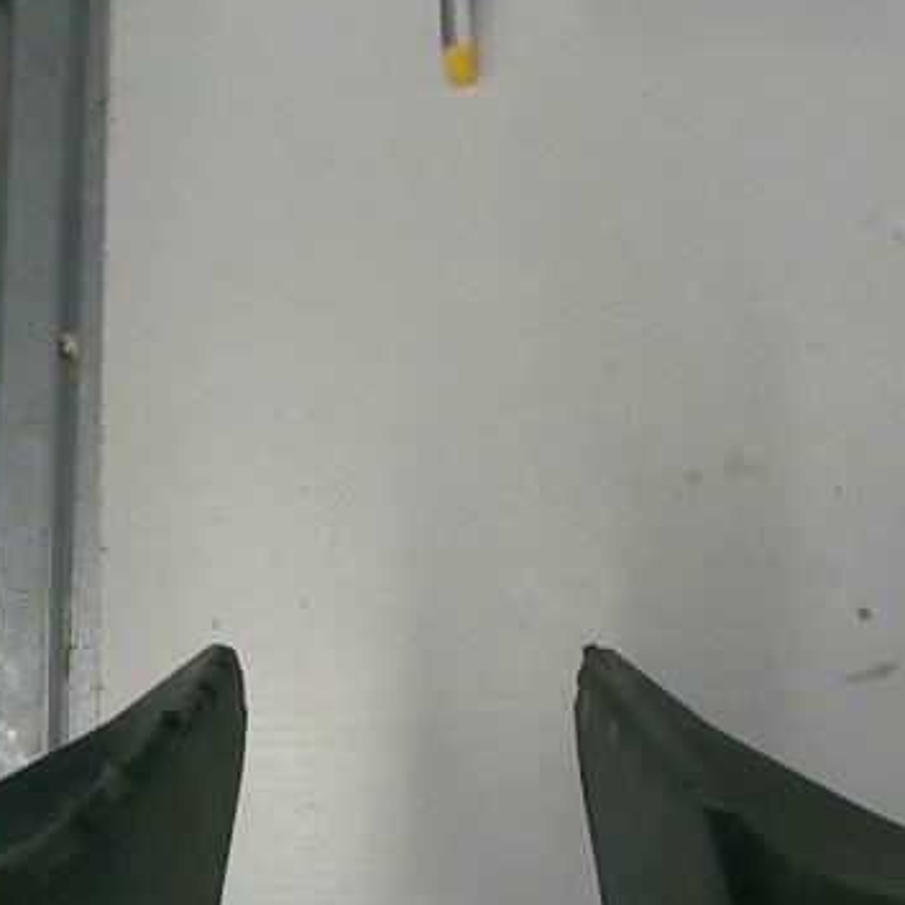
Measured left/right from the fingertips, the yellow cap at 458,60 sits 1.3 cm to the right.
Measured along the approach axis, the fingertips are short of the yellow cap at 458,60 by 24.1 cm.
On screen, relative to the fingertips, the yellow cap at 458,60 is higher.
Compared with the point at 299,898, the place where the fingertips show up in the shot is higher.
